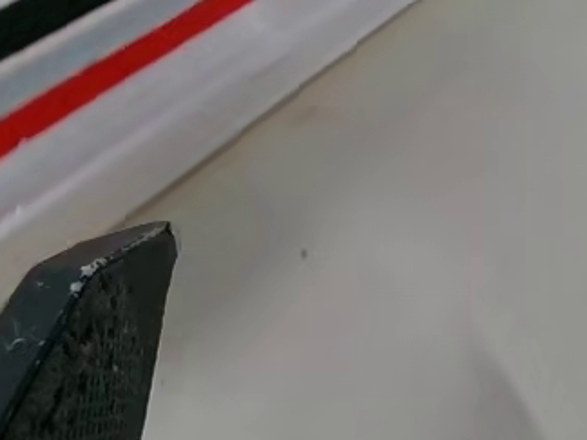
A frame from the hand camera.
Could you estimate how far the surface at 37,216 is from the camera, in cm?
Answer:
15.7 centimeters
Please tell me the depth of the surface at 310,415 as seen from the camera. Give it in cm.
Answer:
12.9 centimeters
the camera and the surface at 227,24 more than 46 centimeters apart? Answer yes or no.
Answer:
no
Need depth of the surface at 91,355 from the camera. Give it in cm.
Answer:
7.5 centimeters
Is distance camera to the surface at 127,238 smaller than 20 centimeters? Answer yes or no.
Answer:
yes
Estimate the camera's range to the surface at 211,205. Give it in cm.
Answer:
17.1 centimeters
